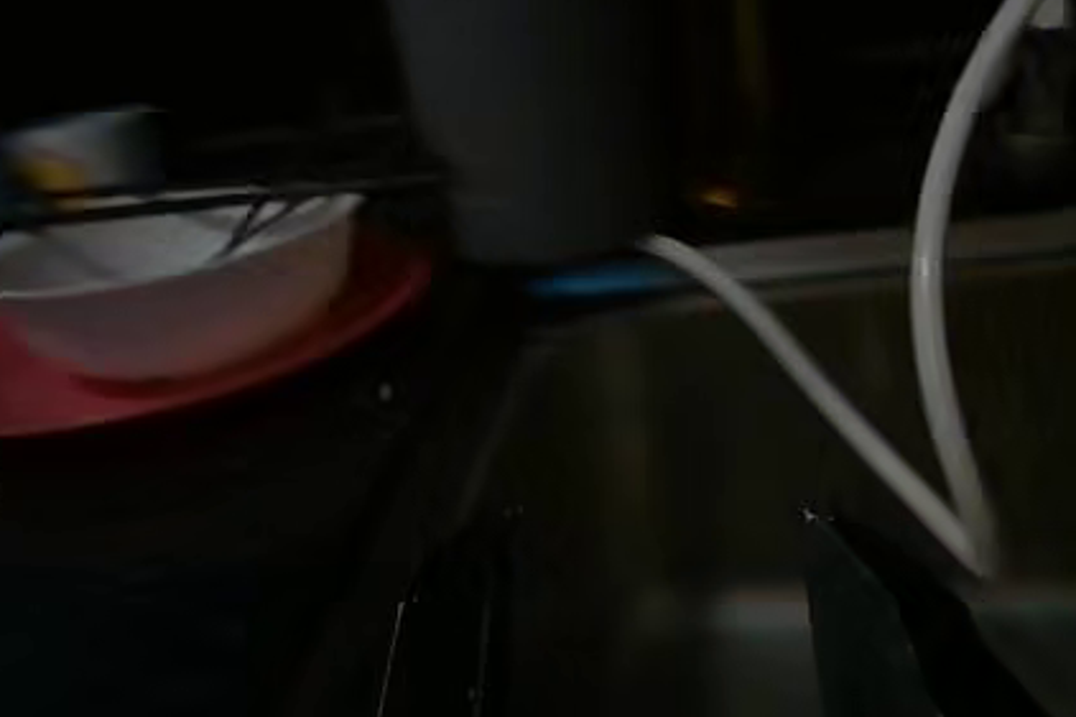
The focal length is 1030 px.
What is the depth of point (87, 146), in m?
0.567
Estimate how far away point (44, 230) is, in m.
0.451
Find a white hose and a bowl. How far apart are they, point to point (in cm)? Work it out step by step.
White hose: at (967, 532), depth ≈ 37.1 cm
Bowl: at (118, 297), depth ≈ 35.1 cm
Difference in the image plane ≈ 31.1 cm
Depth difference = 37.1 - 35.1 = 2.0 cm
Distance = √(difference in the image plane² + depth difference²) = √(31.1² + 2.0²) = 31.2 cm
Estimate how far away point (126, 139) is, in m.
0.582
